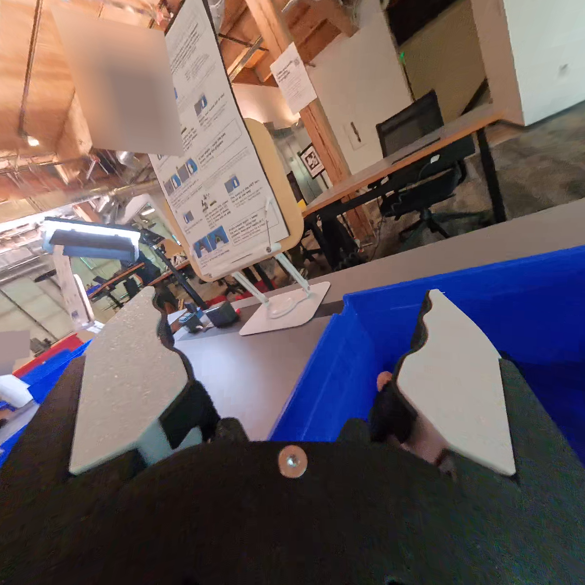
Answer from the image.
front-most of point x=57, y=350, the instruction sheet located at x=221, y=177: the instruction sheet located at x=221, y=177
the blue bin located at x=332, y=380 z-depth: 0.23 meters
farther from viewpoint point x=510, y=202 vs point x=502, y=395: point x=510, y=202
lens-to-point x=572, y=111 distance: 2.89 meters
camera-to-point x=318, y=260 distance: 3.03 meters
